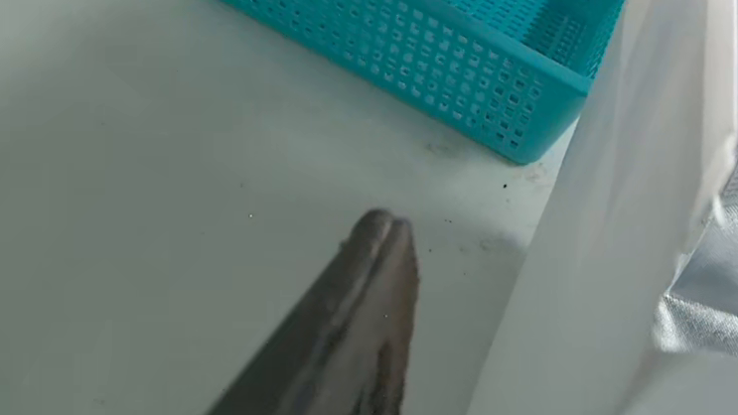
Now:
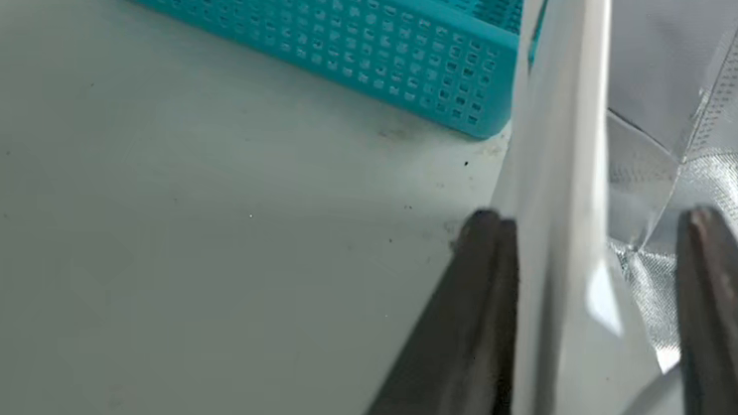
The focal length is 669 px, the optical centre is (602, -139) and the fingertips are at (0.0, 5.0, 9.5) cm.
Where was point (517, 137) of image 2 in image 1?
[574, 168]
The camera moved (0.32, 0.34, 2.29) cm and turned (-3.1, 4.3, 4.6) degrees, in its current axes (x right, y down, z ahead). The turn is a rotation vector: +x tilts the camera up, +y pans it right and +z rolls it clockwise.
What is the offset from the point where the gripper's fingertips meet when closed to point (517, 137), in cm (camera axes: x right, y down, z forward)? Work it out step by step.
Same point in image 1: (574, 168)
Lens distortion: small, but non-square pixels can throw off triangulation
Estimated depth ≈ 13.5 cm
Right of the camera ≈ -1.7 cm
Down from the camera ≈ 5.2 cm
From the fingertips = (right, down, depth) - fingertips = (-1.7, 5.2, 13.5) - (0.0, 5.0, 9.5) = (-1.7, 0.2, 4.0) cm
Between the fingers? no
